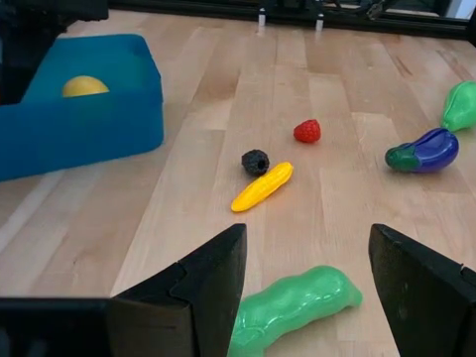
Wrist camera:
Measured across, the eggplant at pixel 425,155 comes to 3.2 cm.
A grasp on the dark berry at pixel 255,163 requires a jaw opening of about 2.3 cm.
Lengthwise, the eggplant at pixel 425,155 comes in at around 6.6 cm.
